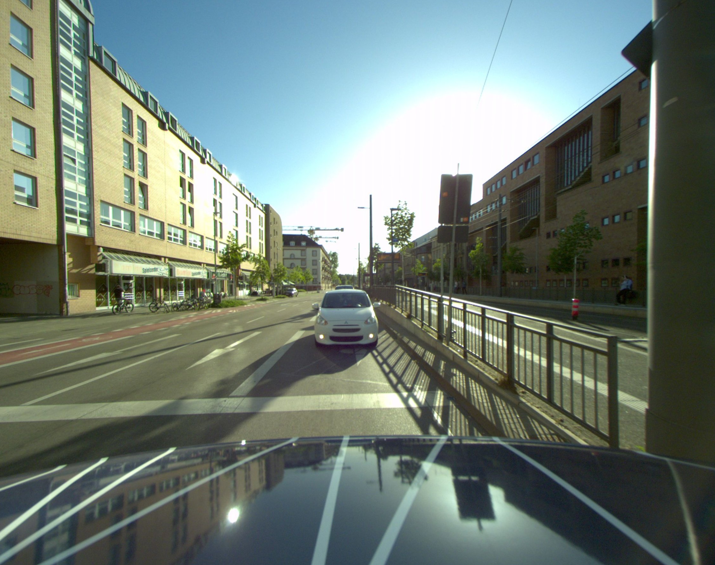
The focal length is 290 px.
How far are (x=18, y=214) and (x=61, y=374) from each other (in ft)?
51.8

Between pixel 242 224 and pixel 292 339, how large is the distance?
43715mm

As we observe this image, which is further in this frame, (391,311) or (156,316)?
(156,316)

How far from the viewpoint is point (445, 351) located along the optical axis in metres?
5.88

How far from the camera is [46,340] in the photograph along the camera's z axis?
1034cm

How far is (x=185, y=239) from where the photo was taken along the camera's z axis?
31.1 metres

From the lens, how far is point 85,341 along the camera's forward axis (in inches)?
387

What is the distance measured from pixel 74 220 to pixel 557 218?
5106 centimetres

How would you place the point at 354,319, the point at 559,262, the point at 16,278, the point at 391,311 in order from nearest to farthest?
1. the point at 354,319
2. the point at 391,311
3. the point at 16,278
4. the point at 559,262

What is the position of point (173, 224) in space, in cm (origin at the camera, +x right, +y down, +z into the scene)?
(-1860, -576, 2870)

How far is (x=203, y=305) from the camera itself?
22.9m

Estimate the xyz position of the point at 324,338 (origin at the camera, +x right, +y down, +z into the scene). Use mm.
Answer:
(-812, 1350, 6911)

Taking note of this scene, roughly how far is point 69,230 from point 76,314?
551cm

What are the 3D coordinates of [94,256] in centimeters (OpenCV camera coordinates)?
(-1858, -186, 1980)

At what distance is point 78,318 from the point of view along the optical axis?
651 inches

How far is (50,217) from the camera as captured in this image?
54.2 ft

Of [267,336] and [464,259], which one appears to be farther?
[464,259]

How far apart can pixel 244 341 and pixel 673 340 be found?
924cm

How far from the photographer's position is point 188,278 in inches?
1290

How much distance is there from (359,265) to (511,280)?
2513 centimetres

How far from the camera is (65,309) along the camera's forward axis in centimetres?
1718

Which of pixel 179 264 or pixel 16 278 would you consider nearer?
pixel 16 278

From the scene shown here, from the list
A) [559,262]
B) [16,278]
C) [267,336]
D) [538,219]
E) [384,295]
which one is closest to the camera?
[267,336]
